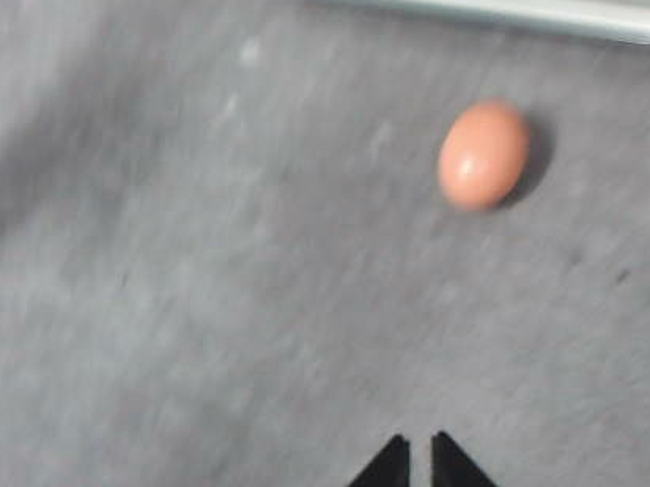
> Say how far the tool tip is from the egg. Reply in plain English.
Around 25.4 cm, I'd say.
